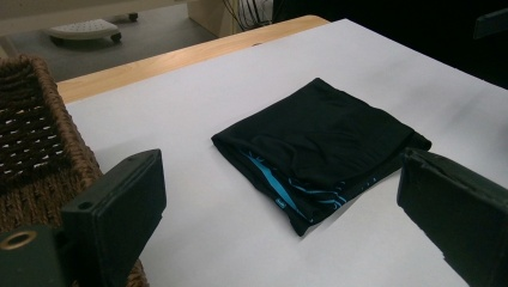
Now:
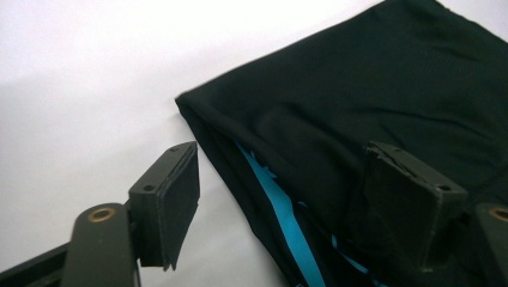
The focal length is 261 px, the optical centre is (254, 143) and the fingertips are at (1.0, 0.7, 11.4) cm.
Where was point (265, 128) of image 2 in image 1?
[255, 141]
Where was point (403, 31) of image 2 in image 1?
[314, 98]
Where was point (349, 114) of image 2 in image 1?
[291, 134]
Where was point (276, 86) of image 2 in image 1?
[258, 126]
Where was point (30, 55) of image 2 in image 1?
[135, 128]
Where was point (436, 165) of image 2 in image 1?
[332, 150]
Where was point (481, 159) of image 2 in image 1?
[351, 145]
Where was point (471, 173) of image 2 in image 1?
[347, 151]
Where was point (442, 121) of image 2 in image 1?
[334, 133]
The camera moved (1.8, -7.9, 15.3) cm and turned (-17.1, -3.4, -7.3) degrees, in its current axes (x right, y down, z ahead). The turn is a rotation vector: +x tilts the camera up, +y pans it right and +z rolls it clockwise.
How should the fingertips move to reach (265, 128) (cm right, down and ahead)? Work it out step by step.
Match in image 1: (255, 141)
Lens distortion: small
With the camera's turn undone = (255, 141) rotated by (17.1, 3.4, 7.3) degrees = (276, 62)
Disparity in y = 62 - 128 = -66 px
Pixels from centre = 62 - 143 = -81 px
Depth = (focal length × move down - pixels from centre × move ahead) / disparity = (261 × (-7.9) - (-81) × 15.3) / (-66) = (-2061.9 - (-1239.3)) / (-66) = -822.6 / (-66) = 12.5 cm
Right of the camera = (x - centre x) × depth / focal length = (265 - 254) × 12.5 / 261 = 0.5 cm
Down from the camera = (y - centre y) × depth / focal length = (128 - 143) × 12.5 / 261 = -0.7 cm
Offset = (right, down, depth) - fingertips = (0.5, -0.7, 12.5) - (1.0, 0.7, 11.4) = (-0.5, -1.4, 1.1) cm
Between the fingers? maybe
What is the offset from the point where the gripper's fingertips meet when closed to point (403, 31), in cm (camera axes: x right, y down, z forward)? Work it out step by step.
Match in image 1: (314, 98)
Lens distortion: small
With the camera's turn undone = (314, 98) rotated by (17.1, 3.4, 7.3) degrees = (349, 20)
Disparity in x = 349 - 403 = -54 px
Pixels from centre = 349 - 254 = 95 px
Depth = (focal length × move right - pixels from centre × move ahead) / disparity = (261 × 1.8 - 95 × 15.3) / (-54) = (469.8 - 1453.5) / (-54) = -983.7 / (-54) = 18.2 cm
Right of the camera = (x - centre x) × depth / focal length = (403 - 254) × 18.2 / 261 = 10.4 cm
Down from the camera = (y - centre y) × depth / focal length = (31 - 143) × 18.2 / 261 = -7.8 cm
Offset = (right, down, depth) - fingertips = (10.4, -7.8, 18.2) - (1.0, 0.7, 11.4) = (9.4, -8.5, 6.8) cm
Between the fingers? no
